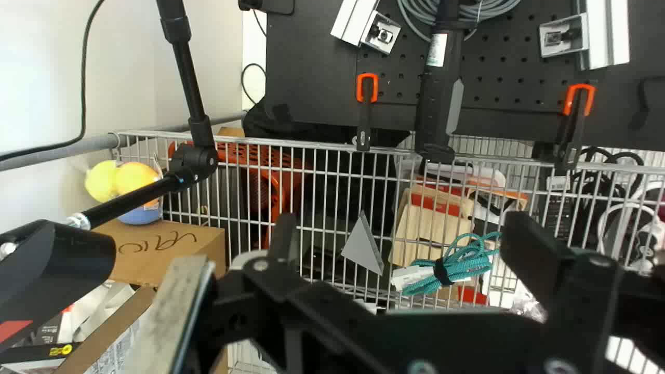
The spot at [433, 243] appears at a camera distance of 852 millimetres.
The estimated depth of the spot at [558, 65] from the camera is 493 millimetres.
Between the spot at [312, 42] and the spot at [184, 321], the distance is 546 millimetres.
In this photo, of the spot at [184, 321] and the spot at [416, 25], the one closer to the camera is the spot at [184, 321].
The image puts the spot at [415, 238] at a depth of 865 millimetres.
